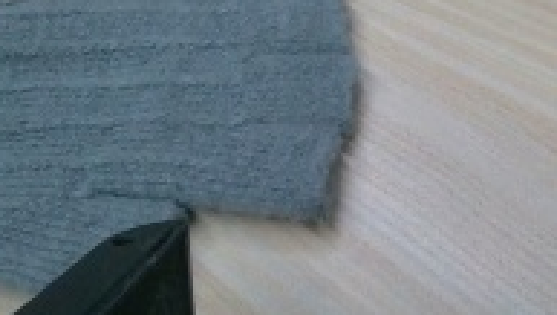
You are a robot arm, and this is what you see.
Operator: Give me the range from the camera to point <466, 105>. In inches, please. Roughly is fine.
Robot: 6 in
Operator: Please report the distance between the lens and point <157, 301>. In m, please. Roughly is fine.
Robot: 0.09 m
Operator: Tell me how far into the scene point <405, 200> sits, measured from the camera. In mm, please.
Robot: 147 mm
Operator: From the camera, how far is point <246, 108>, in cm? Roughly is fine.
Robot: 16 cm
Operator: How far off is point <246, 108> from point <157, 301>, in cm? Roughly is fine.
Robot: 8 cm
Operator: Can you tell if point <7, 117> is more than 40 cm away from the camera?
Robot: Nope
